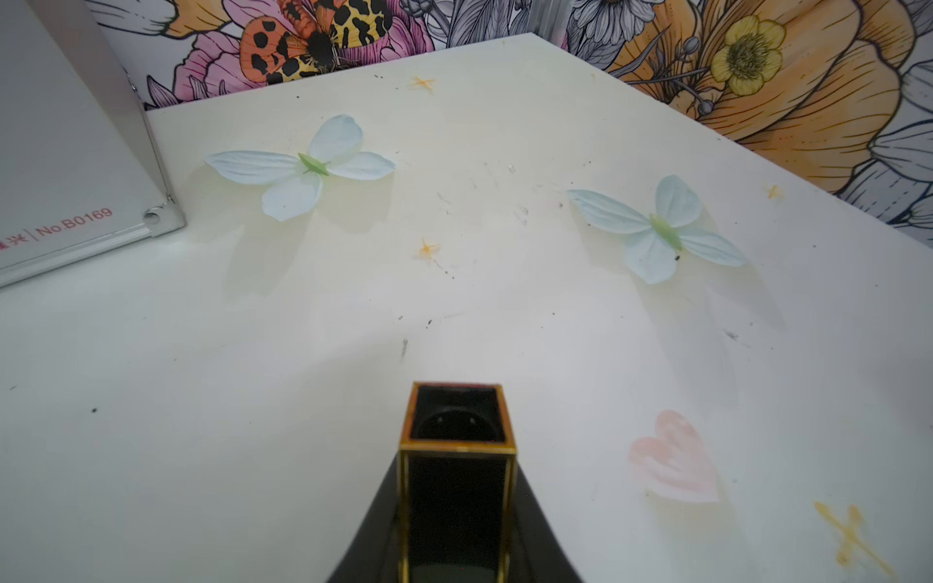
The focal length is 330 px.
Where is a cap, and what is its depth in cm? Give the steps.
Location: (457, 480)
Opposite edges: (399, 482), (515, 482)
Size in the image = 515 - 399 = 116 px
Real size: about 2.3 cm
Depth = focal length * real size / size in the image = 330 * 2.3 / 116 = 6.5 cm
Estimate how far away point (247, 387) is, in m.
0.14
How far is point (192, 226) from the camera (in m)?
0.18
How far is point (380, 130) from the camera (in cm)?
26.0
